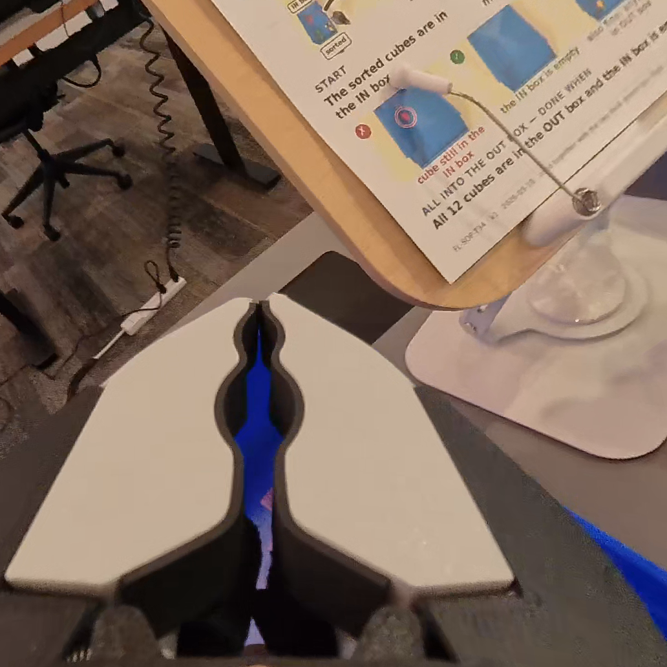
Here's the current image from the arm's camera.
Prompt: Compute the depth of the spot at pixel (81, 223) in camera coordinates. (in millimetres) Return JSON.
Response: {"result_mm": 2216}

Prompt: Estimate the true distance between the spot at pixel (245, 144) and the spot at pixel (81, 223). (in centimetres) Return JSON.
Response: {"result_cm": 81.5}

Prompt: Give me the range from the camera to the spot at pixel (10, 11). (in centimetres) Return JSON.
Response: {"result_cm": 128.0}

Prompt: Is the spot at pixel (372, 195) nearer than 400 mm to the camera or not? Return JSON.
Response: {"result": true}

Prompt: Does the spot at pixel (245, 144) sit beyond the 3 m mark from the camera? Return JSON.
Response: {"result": false}

